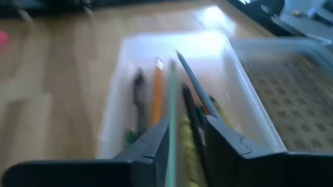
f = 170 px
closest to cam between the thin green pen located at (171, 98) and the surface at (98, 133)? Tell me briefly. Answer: Should be the surface at (98, 133).
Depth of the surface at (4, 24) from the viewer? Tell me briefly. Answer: Somewhere near 29.0 cm.
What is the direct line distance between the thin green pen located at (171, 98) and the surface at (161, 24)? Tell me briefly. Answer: Straight line: 18.5 cm.
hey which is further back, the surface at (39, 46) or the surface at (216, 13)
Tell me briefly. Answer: That would be the surface at (216, 13).
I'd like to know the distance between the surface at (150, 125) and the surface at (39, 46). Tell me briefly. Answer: It comes to 22.5 cm.
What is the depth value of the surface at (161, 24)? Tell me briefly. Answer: Around 31.8 cm.
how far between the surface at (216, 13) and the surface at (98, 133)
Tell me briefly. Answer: ~33.7 cm
